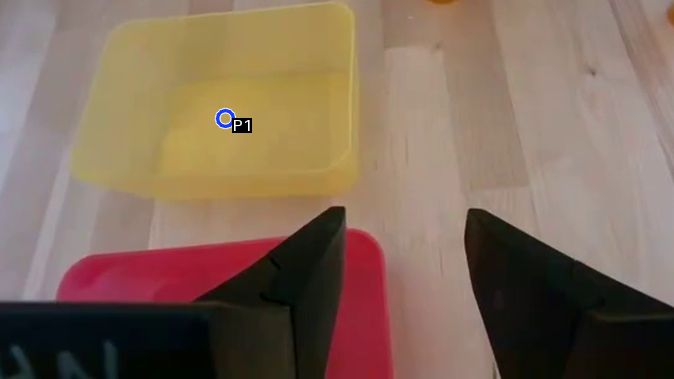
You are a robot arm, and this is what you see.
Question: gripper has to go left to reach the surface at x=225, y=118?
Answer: yes

